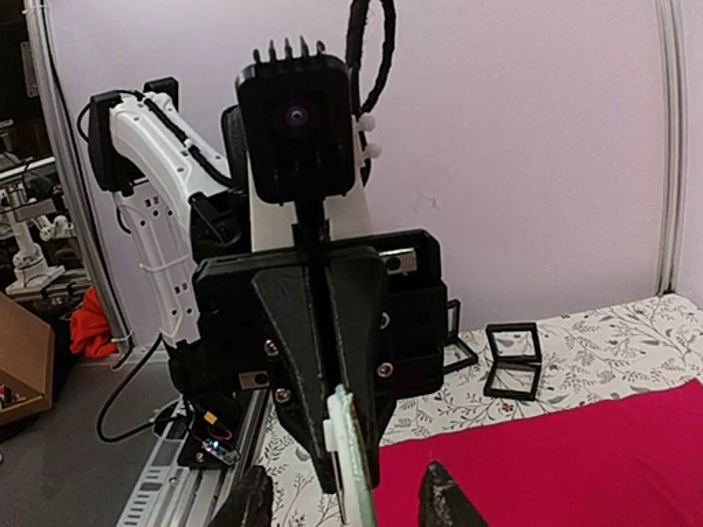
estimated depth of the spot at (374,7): 59.1 cm
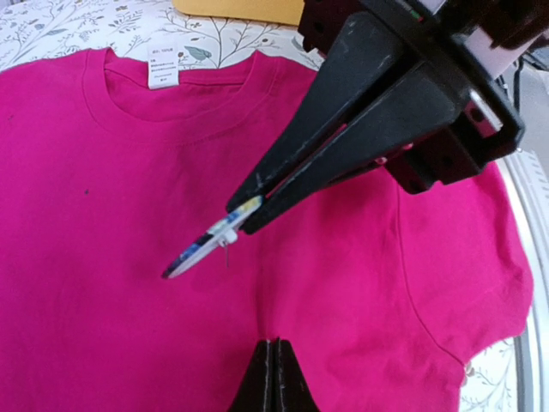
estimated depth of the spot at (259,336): 13.4 cm
